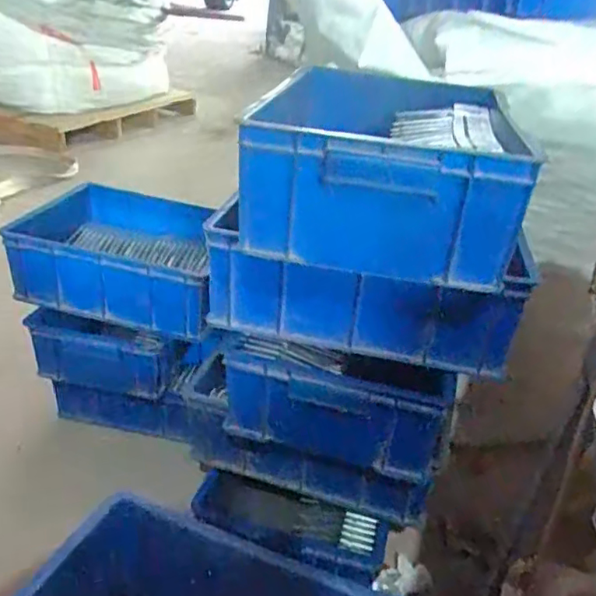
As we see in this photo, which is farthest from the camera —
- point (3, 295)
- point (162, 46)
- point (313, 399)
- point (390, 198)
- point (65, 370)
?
point (162, 46)

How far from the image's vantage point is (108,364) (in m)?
1.041

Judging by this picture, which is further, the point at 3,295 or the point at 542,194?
the point at 3,295

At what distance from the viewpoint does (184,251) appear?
119.7 centimetres

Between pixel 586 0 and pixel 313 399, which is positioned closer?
pixel 313 399

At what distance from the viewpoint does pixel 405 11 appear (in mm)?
1429

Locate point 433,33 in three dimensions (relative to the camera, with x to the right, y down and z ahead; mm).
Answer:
(264, -514, 1097)

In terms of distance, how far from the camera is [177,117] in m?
2.630

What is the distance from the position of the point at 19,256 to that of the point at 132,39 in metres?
1.718

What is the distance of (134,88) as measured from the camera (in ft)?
8.009

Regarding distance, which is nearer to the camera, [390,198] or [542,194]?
[390,198]

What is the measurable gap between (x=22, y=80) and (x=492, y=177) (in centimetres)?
204.4

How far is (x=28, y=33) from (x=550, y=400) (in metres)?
2.022

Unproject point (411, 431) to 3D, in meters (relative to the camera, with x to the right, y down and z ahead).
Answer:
(0.145, 0.171, 0.725)

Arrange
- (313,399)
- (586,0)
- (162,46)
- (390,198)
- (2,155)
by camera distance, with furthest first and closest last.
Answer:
(162,46) → (2,155) → (586,0) → (313,399) → (390,198)

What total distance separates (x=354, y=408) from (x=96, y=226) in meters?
0.711

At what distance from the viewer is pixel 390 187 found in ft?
1.824

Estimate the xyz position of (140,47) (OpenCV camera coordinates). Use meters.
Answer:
(-0.676, -1.073, 2.419)

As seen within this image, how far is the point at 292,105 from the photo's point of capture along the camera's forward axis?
96.5 cm

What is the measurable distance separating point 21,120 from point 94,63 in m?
0.362

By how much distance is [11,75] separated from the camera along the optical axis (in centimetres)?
205.2

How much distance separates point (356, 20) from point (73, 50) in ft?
4.956

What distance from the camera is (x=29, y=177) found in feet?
6.392
